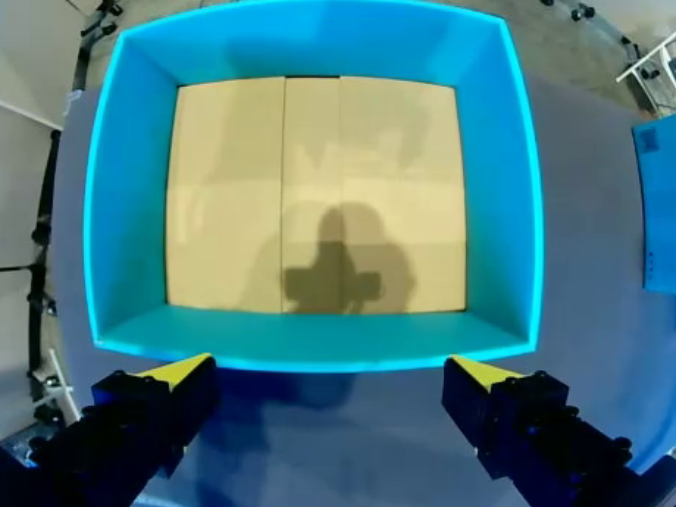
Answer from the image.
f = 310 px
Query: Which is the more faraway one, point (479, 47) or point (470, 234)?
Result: Point (470, 234).
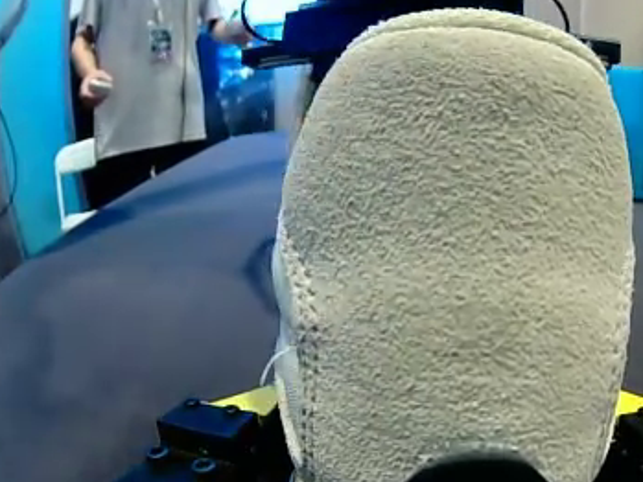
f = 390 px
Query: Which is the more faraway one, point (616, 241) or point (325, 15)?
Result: Point (325, 15).
